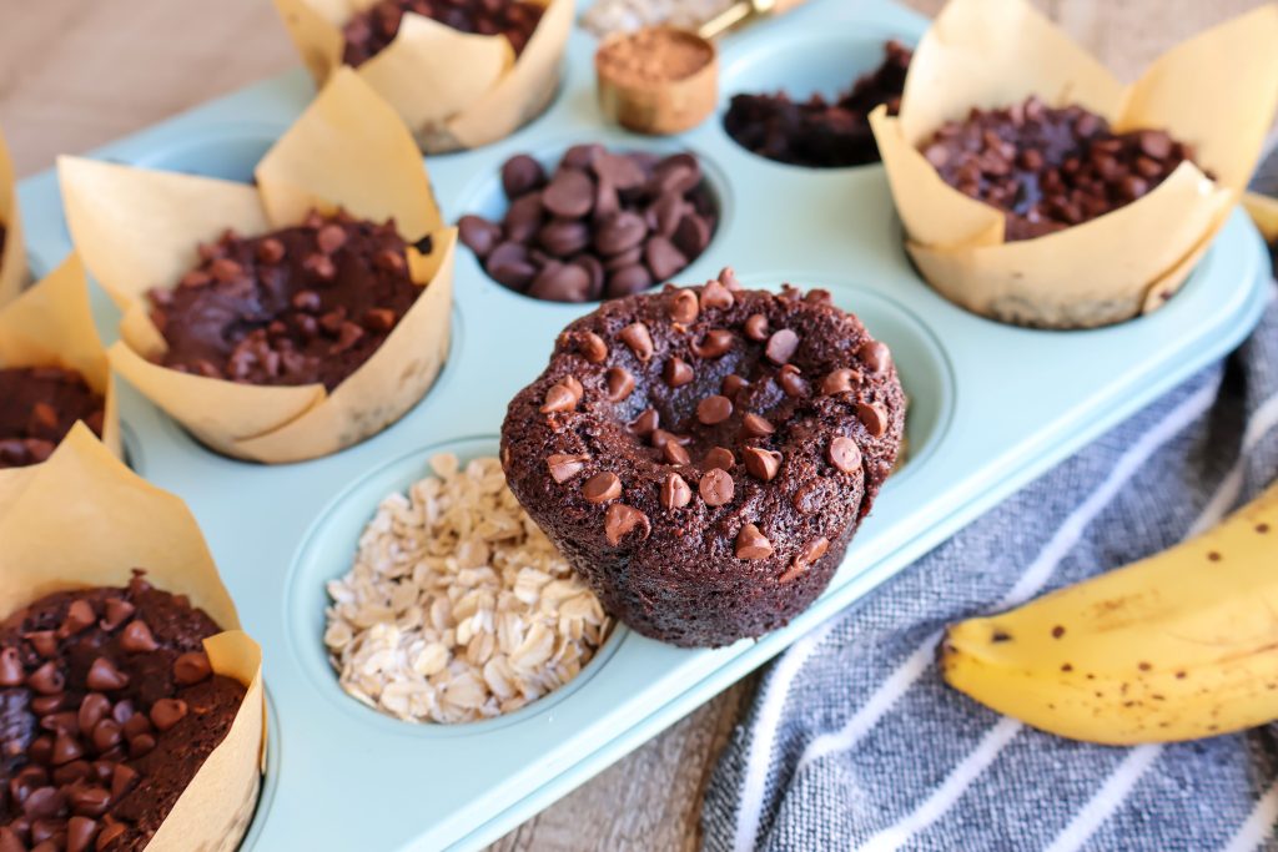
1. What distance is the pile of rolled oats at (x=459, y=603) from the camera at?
It's roughly 30.6 centimeters from the lens.
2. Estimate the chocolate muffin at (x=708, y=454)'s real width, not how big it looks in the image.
I'd put it at 7.2 centimeters.
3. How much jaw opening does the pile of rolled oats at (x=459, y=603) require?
5.4 centimeters
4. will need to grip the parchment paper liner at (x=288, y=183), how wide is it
About 8.5 centimeters, judging by the image.
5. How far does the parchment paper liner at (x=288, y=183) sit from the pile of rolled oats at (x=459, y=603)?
Roughly 12.5 centimeters in a straight line.
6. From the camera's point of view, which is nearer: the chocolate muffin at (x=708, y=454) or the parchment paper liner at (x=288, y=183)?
I'd say the chocolate muffin.
